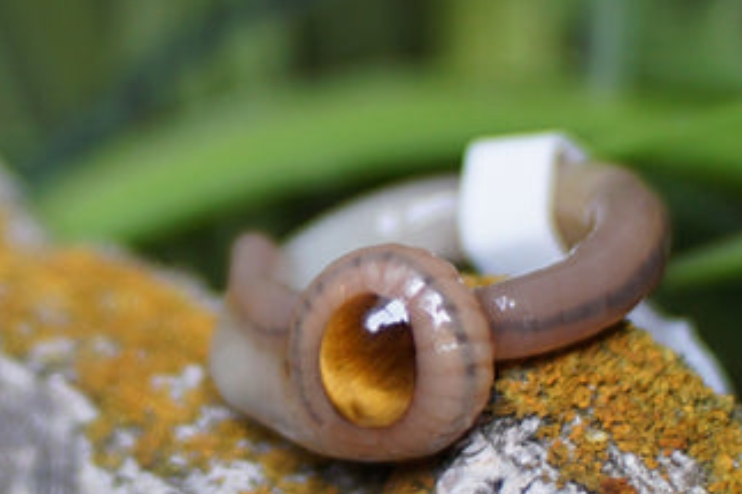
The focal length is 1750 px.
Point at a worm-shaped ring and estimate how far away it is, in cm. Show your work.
Location: (416, 318)
Edge pixels: (214, 377), (665, 230)
Span in the image = sqrt((665 - 214)^2 + (377 - 230)^2) = 474 px
True span: about 2.5 cm
Distance = focal length * true span / span in the image = 1750 * 2.5 / 474 = 9.2 cm
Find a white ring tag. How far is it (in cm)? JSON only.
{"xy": [513, 201], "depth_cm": 10.5}
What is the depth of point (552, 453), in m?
0.090
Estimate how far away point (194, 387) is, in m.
0.106
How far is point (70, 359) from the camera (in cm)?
11.0
